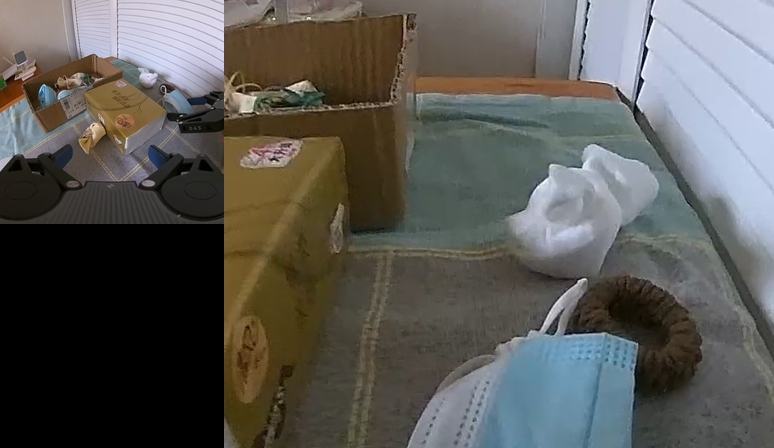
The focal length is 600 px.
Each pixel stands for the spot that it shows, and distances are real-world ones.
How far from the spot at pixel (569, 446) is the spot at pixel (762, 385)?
Roughly 10.0 centimetres.
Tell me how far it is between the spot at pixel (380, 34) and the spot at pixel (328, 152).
They're about 16.2 centimetres apart.
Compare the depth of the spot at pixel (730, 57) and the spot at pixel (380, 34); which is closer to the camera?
That would be the spot at pixel (730, 57).
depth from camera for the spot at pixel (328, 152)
I'd say 22.2 centimetres.
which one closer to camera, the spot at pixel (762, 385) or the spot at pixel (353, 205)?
It looks like the spot at pixel (762, 385) is nearer.
